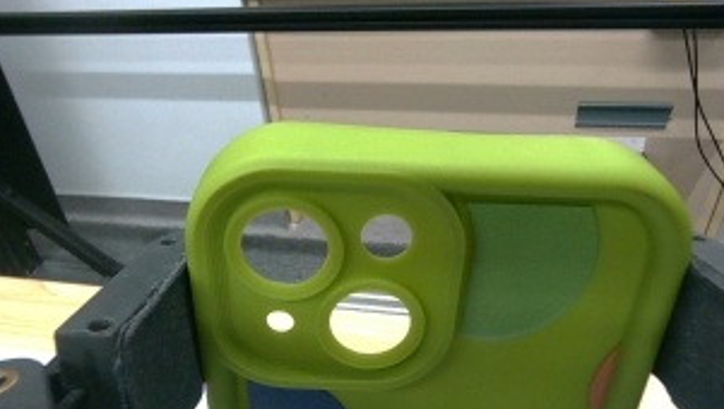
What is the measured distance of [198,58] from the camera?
1399 mm

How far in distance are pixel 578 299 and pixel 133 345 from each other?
64 millimetres

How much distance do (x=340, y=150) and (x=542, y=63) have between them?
127.7 cm

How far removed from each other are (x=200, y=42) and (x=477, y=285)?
1.432 meters

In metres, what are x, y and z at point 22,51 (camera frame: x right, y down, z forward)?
(-0.956, -0.430, 1.505)

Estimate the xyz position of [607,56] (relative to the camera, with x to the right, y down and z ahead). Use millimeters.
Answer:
(563, -339, 1185)

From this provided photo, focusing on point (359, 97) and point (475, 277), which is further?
point (359, 97)

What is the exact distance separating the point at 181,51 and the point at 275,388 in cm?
145.5

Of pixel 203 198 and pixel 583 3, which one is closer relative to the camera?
pixel 203 198

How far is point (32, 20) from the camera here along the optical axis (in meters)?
1.110

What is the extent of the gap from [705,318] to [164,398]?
8.0 centimetres

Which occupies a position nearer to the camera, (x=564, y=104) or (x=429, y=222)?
(x=429, y=222)

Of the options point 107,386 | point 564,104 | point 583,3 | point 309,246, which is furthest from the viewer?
point 309,246

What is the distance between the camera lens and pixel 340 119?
144.0 centimetres

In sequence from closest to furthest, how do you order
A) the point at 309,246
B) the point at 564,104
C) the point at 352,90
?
the point at 564,104 → the point at 352,90 → the point at 309,246

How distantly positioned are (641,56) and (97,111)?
1460 millimetres

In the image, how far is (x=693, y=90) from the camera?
1.152 m

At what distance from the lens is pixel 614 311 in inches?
3.14

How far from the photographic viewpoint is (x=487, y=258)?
0.078m

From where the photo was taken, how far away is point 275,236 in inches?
65.30

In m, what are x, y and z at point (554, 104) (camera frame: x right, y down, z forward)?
(0.475, -0.246, 1.278)

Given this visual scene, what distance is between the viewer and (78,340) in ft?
0.209

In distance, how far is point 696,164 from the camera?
1369 millimetres
